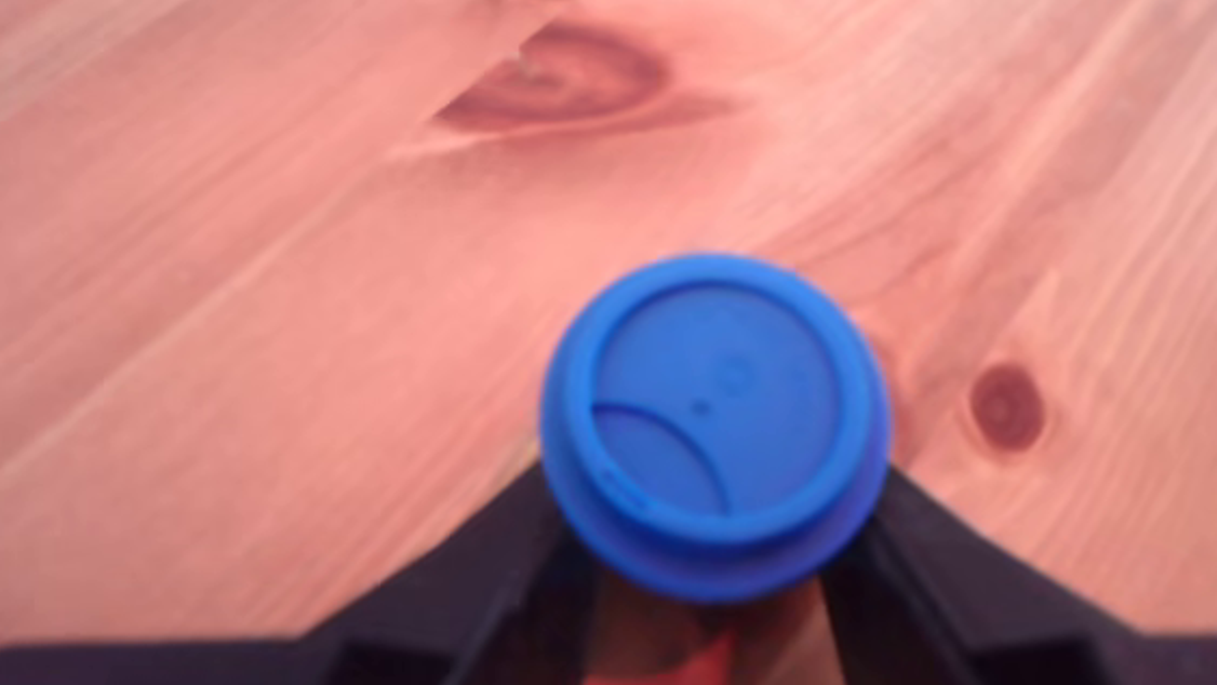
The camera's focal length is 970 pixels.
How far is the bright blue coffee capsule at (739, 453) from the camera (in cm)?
9.5
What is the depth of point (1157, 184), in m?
0.169
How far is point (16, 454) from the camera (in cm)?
12.7
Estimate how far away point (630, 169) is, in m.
0.159
